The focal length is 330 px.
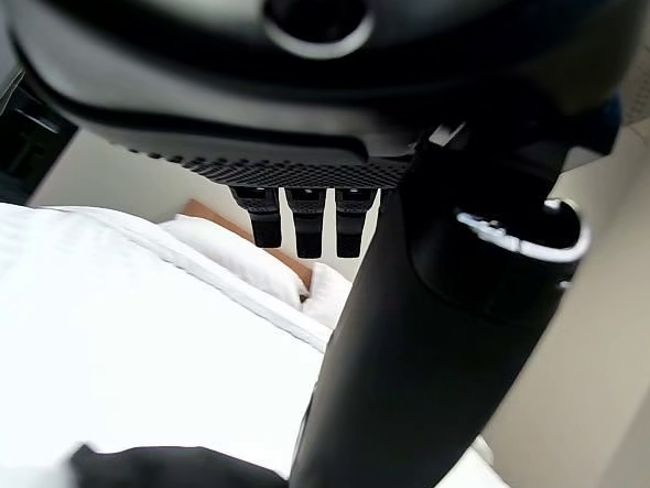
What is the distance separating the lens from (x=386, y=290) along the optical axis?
6.6 centimetres

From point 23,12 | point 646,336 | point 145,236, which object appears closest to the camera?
point 23,12

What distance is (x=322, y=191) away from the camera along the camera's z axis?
15.7 centimetres

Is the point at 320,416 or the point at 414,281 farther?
the point at 320,416

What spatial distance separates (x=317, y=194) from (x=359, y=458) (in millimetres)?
108

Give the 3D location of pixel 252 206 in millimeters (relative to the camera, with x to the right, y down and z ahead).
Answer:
(-32, -17, 150)

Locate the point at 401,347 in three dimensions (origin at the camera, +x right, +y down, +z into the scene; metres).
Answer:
(0.015, 0.020, 0.064)

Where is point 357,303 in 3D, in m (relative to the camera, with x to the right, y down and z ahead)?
(0.007, 0.014, 0.075)

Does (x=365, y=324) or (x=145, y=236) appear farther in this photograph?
(x=145, y=236)

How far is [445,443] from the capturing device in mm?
70

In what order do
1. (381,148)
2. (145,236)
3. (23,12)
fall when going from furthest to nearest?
(145,236), (381,148), (23,12)

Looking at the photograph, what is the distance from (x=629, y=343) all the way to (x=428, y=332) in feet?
6.418

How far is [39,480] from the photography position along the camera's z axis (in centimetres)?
22.4

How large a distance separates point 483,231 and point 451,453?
5.1cm

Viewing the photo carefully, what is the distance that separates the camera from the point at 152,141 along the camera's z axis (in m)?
0.072

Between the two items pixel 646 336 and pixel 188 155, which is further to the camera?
pixel 646 336

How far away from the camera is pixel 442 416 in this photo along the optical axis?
0.067 meters

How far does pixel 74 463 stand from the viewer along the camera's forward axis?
0.768 ft

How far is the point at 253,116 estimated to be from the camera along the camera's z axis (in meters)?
0.063

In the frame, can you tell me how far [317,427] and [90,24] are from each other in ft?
0.310

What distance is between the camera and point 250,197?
14.2 centimetres

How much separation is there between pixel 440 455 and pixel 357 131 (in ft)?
0.235

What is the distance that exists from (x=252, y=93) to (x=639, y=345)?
1969 mm
